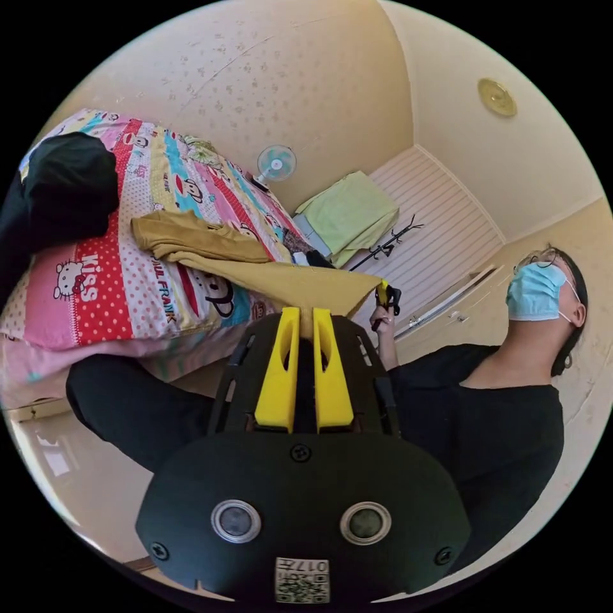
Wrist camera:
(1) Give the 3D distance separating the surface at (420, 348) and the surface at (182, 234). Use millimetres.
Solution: 1661 mm
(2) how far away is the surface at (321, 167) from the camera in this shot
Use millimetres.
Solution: 2047 mm
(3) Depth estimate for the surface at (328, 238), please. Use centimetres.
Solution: 254.1 cm
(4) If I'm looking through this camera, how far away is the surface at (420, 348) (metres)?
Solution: 1.312 m
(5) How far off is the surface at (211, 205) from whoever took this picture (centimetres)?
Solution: 74.1 cm
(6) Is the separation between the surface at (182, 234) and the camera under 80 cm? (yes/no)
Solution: yes
